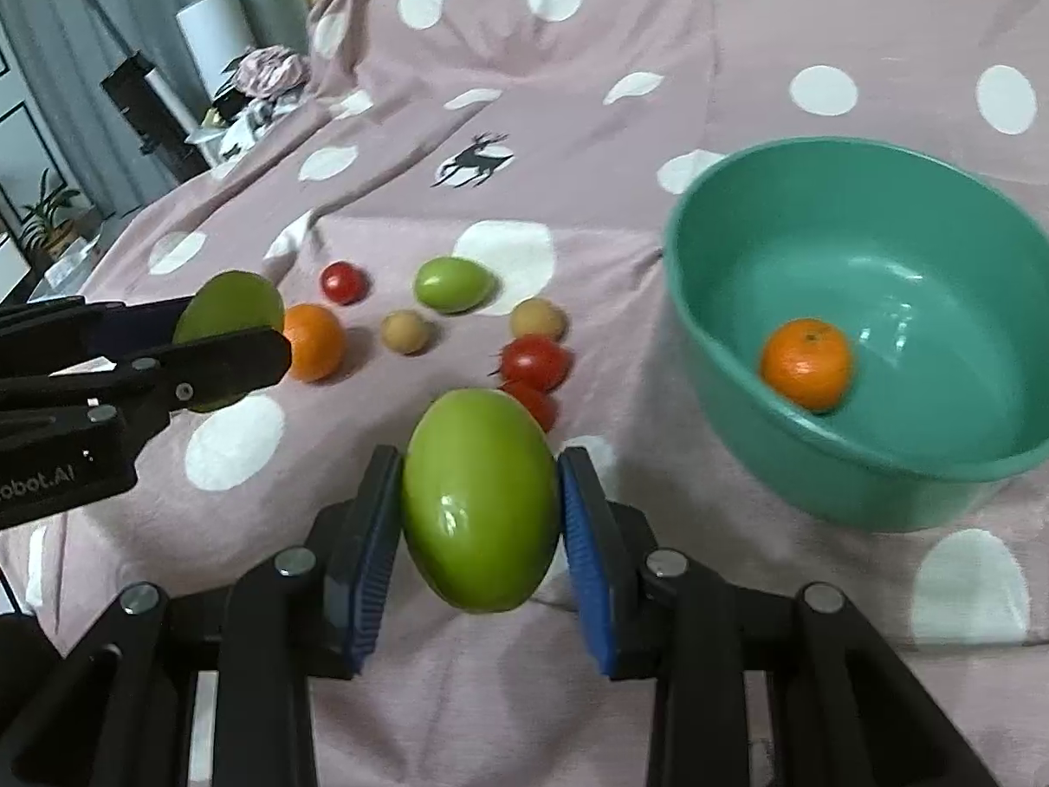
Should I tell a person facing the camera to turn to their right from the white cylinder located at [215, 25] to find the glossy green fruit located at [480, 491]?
no

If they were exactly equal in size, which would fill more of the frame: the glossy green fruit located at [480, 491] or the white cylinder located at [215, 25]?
the glossy green fruit

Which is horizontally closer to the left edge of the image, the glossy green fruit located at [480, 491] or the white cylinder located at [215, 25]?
the white cylinder

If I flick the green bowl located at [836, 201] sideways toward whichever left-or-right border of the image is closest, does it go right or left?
right

